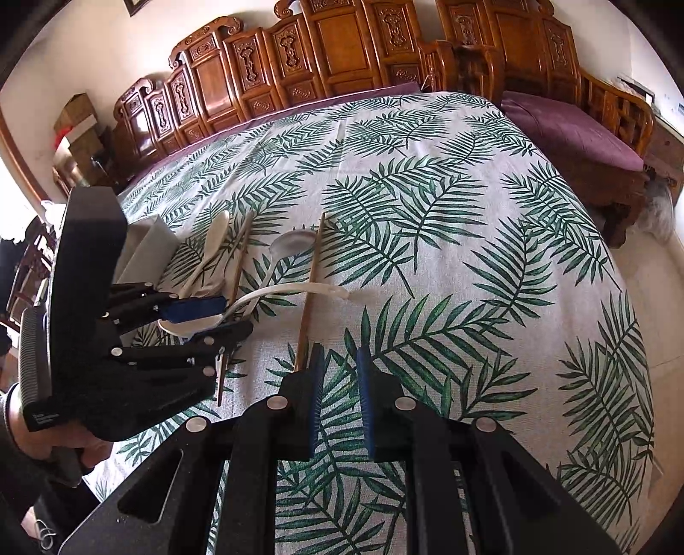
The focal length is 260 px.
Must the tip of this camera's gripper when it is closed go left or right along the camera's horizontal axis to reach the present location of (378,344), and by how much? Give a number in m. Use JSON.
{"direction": "right", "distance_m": 0.025}

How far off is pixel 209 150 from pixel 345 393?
2.249 ft

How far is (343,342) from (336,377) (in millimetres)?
25

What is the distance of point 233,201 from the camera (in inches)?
13.41

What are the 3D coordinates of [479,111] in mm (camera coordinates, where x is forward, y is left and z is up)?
(364, -264, 337)

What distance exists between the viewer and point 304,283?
0.676 ft

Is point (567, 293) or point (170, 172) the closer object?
point (567, 293)

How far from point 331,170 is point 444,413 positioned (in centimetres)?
30.3

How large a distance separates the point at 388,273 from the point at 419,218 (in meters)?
0.07

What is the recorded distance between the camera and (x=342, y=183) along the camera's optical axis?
29.5 cm

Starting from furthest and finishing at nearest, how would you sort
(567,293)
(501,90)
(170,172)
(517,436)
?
(170,172) → (501,90) → (567,293) → (517,436)

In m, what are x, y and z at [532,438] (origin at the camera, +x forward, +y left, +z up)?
(0.109, -0.118, -0.092)

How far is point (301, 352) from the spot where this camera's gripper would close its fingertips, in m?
0.06

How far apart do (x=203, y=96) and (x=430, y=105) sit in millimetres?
1307

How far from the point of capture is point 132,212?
50.8cm

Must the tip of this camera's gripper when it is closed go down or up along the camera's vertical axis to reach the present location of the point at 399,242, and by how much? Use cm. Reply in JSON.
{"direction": "up", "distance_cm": 7.6}

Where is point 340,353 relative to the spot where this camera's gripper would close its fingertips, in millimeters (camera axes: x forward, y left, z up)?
(48, 1, -8)

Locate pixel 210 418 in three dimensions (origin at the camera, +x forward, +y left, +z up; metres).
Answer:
(0.168, 0.100, -0.100)

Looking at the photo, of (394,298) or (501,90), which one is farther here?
(501,90)

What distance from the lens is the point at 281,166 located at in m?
0.36

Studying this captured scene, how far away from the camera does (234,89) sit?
0.98m

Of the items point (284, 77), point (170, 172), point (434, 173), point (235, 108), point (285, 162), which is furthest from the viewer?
point (235, 108)

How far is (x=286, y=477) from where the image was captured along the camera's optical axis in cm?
13.4

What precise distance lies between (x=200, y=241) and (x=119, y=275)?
16.9cm

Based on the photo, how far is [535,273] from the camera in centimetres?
17.0

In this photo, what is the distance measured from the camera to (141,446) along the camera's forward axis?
0.523ft

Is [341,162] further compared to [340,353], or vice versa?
[341,162]
